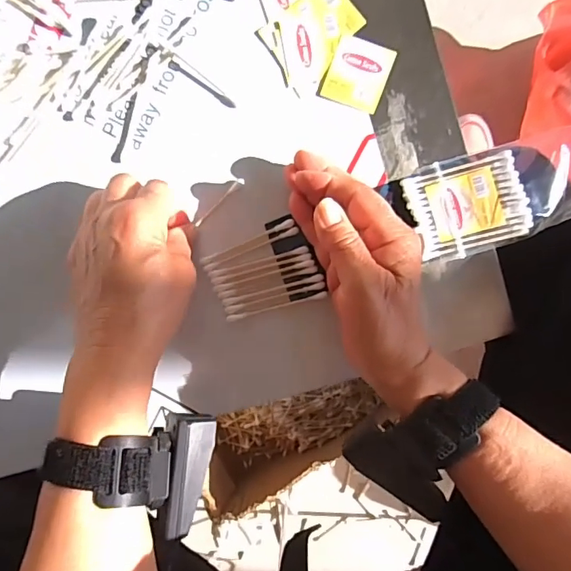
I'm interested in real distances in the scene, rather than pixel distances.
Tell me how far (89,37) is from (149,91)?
0.06m

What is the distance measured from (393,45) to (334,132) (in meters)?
0.07

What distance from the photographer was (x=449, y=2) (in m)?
0.79

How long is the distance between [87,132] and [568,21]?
2.195 ft

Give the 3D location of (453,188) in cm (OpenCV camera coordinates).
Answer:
(11.3, -6.5, 33.6)

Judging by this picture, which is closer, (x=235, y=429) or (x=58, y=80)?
(x=58, y=80)

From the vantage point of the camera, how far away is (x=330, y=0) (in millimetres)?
341

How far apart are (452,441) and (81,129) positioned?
320 mm

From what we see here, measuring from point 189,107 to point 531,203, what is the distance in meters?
0.24

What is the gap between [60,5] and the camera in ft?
1.14

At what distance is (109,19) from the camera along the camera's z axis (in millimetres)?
347

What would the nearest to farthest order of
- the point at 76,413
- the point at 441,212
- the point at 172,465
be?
the point at 76,413
the point at 172,465
the point at 441,212

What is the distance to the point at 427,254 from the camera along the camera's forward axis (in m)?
0.34

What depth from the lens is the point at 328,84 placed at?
34.2 cm

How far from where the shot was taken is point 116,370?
0.855 ft

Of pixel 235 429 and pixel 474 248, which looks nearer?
pixel 474 248

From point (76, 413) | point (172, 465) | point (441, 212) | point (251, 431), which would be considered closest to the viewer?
point (76, 413)

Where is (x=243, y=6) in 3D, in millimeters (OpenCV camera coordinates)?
(-29, -193, 345)

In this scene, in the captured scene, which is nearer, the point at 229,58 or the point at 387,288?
the point at 387,288

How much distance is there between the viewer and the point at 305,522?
805 millimetres

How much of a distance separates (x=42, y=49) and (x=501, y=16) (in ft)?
2.33

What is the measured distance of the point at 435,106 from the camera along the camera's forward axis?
342mm

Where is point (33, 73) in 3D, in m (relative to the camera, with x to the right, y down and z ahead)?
(-0.179, -0.150, 0.349)
